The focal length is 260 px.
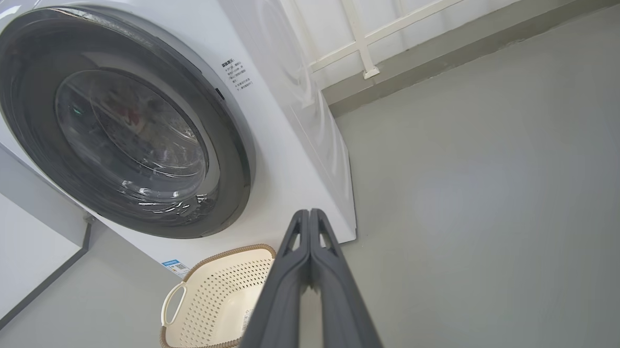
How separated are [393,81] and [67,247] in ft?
6.673

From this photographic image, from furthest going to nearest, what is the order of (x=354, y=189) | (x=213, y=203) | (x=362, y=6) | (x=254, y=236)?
(x=362, y=6), (x=354, y=189), (x=254, y=236), (x=213, y=203)

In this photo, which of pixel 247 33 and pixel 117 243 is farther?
pixel 117 243

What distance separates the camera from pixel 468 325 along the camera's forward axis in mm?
414

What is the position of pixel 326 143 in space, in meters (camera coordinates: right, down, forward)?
(0.039, -0.072, 0.614)

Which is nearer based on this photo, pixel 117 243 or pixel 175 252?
pixel 175 252

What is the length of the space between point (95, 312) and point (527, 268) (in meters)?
1.348

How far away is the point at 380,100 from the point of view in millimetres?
1151

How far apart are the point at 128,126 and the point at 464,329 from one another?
697 mm

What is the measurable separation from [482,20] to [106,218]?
151.0 centimetres

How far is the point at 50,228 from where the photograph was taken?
1.385 meters

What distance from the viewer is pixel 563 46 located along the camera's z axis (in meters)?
0.830

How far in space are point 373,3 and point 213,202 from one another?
101.5 centimetres

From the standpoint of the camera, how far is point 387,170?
78.2cm

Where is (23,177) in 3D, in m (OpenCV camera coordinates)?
(-1.670, 0.022, 1.378)

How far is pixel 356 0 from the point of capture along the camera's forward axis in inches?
40.63

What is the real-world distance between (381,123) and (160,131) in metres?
0.769

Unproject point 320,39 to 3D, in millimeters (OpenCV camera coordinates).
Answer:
(43, -588, 1126)

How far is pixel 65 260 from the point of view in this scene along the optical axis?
146.4cm

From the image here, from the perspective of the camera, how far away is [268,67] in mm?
415

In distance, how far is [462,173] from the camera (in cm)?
64.5

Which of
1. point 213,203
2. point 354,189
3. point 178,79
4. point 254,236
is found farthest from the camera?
point 354,189

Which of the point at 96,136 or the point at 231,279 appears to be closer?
the point at 96,136
